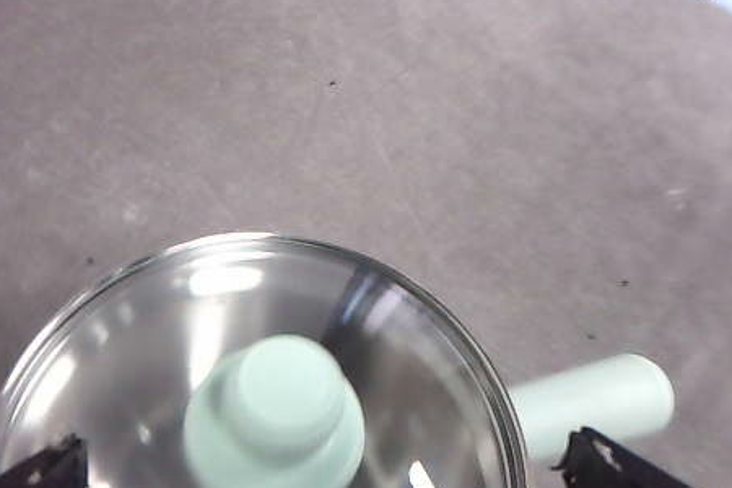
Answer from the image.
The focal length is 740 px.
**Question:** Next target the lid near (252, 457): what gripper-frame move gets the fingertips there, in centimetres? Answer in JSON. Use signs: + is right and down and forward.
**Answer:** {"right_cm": -2.1, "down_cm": 4.1, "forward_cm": 5.9}

